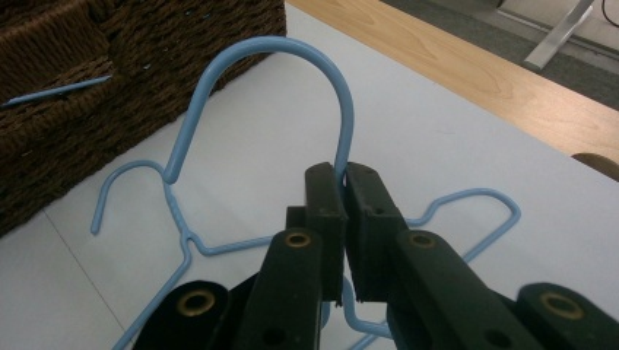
**Estimate the camera's range to the spot at pixel column 400, row 24.**
35.7 centimetres.

**Find which of the spot at pixel column 556, row 60 and the spot at pixel column 270, row 75 lies farther from the camera.**
The spot at pixel column 556, row 60 is farther.

**The spot at pixel column 178, row 35 is how far from the camera?**
22.3 centimetres from the camera.

**If I'm looking through this camera, how far away is the spot at pixel column 83, row 292?**
Estimated at 19.9 centimetres.

**Which is farther out, the spot at pixel column 34, row 51 or the spot at pixel column 482, row 96?**
The spot at pixel column 482, row 96, by depth.

